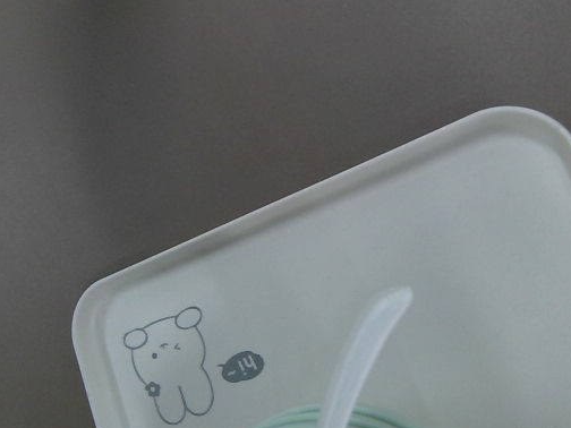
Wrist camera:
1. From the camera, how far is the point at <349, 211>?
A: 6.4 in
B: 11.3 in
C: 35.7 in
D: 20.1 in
B
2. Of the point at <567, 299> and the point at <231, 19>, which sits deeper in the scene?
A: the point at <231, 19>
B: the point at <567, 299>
A
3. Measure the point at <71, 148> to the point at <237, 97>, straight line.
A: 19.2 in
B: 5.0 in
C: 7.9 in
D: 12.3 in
B
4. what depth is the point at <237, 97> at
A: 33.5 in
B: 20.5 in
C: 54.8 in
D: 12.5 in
D
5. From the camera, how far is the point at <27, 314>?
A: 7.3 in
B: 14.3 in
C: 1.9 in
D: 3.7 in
B
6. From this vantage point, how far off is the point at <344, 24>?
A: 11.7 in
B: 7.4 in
A
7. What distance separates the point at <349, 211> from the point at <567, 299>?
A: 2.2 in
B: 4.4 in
B
